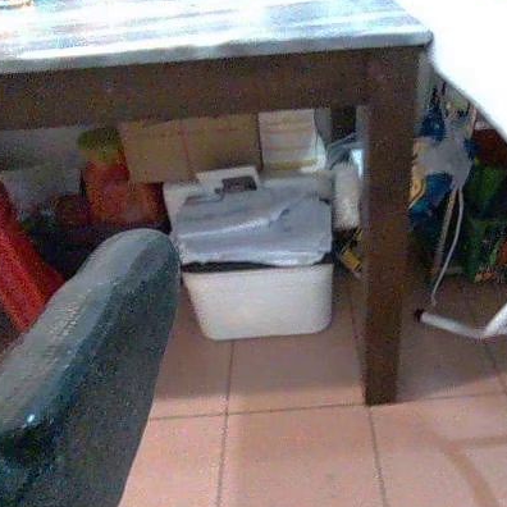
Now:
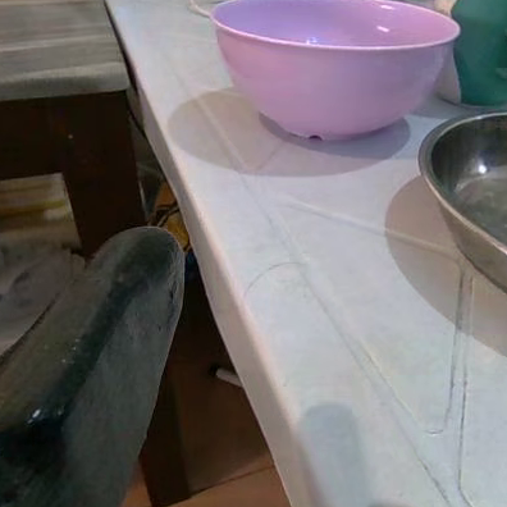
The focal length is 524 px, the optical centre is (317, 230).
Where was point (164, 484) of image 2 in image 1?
[379, 385]
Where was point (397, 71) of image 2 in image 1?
out of view
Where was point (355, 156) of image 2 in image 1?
out of view
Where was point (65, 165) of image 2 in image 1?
[373, 98]
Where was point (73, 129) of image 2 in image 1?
[385, 72]
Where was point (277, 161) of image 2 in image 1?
out of view
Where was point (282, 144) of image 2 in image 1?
out of view
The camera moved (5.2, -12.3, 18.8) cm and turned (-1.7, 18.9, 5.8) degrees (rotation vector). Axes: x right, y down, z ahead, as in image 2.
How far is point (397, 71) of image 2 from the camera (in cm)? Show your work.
Same point in image 1: out of view, so can't triangulate
Depth ≈ 25.5 cm
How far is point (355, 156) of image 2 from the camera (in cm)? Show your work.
Same point in image 1: out of view, so can't triangulate
Depth ≈ 29.1 cm
